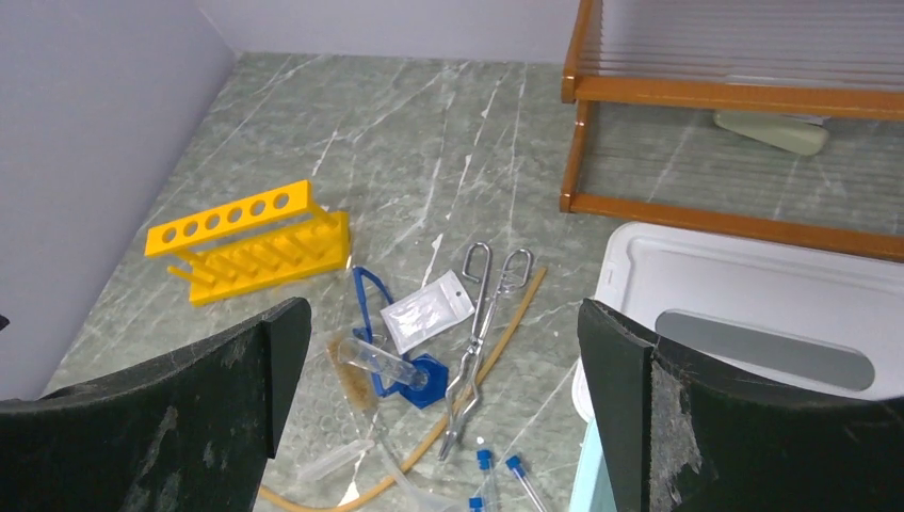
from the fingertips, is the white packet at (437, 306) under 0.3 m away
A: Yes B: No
B
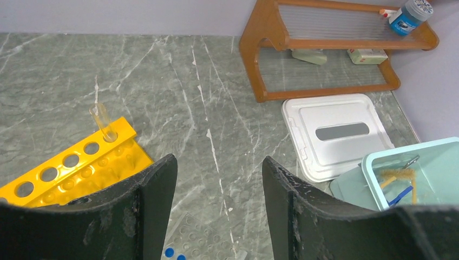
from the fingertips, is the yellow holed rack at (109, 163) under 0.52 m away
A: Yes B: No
A
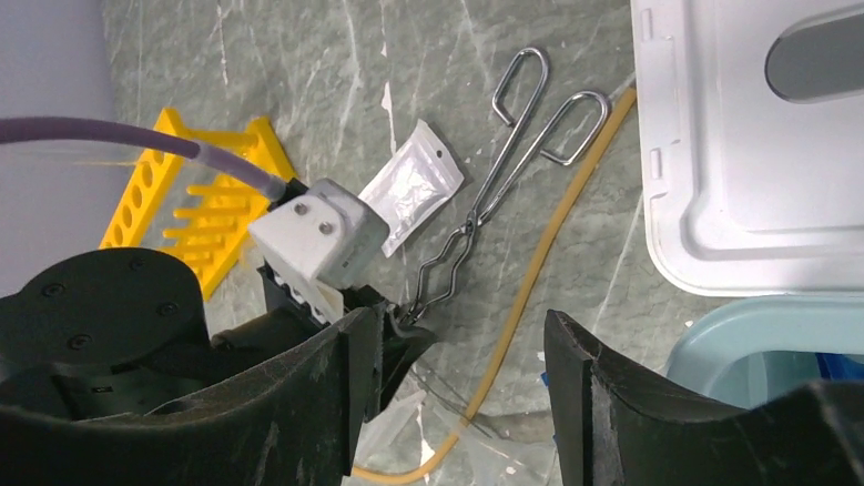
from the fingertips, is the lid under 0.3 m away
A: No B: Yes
B
